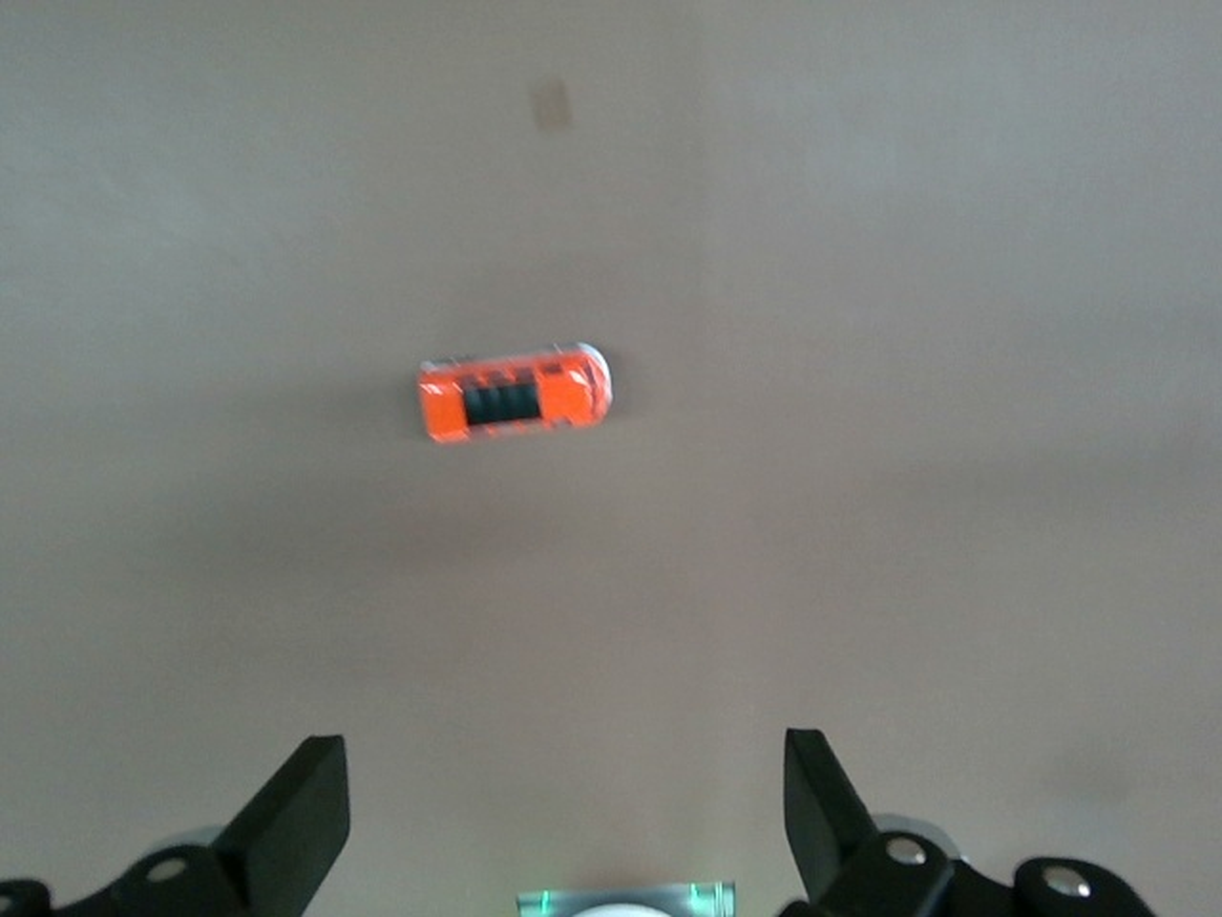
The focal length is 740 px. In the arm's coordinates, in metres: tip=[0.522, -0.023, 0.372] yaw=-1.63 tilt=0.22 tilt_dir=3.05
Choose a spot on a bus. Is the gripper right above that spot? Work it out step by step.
Bus: at (512, 394)
Where the gripper would land: (604, 402)
Error right in the picture ≈ -0.058 m
Error up in the picture ≈ 0.011 m
Picture right, in the arm's axes = (cos(yaw), sin(yaw)) = (cos(-1.63), sin(-1.63)) = (-0.059, -0.998)
Picture up, in the arm's axes = (-sin(yaw), cos(yaw)) = (0.998, -0.059)
Move = error right × picture right + error up × picture up = -0.058 × (-0.059, -0.998) + 0.011 × (0.998, -0.059) = (0.014, 0.057) m
Target = tip + move = (0.522, -0.023) + (0.014, 0.057) = (0.536, 0.034) m
Length of the move = √(0.014² + 0.057²) = 0.059 m
Lined up (within 0.02 m)? 0.059 ≥ 0.02, so no
